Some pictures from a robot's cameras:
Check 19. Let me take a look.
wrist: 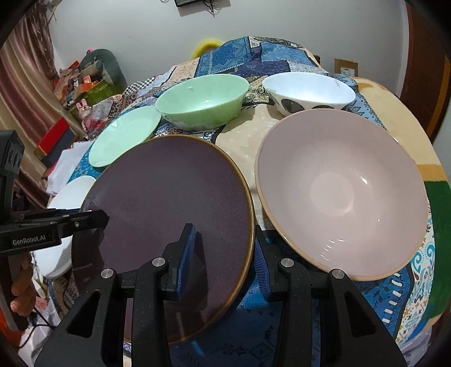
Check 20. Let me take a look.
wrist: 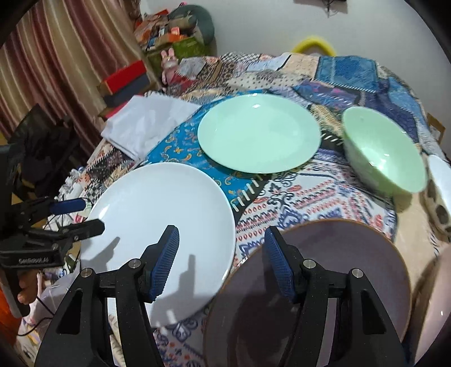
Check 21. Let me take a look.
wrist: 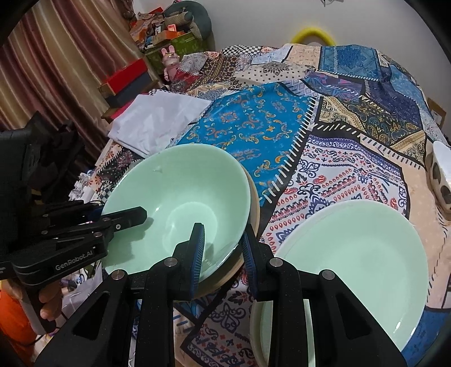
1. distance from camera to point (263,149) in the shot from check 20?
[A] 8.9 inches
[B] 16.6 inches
A
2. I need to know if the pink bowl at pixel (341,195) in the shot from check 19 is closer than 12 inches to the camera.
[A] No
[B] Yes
B
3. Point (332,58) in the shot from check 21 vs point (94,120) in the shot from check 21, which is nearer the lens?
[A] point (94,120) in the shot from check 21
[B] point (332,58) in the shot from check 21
B
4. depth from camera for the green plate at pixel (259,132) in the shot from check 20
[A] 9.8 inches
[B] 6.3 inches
A
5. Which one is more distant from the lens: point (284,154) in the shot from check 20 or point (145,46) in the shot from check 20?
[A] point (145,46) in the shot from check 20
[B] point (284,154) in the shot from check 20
A
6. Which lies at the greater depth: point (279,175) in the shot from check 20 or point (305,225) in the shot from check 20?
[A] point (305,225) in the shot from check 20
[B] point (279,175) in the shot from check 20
B
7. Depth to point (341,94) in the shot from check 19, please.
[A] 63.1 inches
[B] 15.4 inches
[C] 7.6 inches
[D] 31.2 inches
C
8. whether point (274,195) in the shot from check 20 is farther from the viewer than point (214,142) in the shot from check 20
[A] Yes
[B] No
B
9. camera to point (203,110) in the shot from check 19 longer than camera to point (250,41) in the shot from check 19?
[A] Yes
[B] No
B
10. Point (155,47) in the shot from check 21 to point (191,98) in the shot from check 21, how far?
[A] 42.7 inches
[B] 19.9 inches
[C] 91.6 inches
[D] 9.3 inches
A
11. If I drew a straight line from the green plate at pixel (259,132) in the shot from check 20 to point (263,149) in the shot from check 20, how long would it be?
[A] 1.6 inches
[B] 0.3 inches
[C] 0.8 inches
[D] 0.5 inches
A
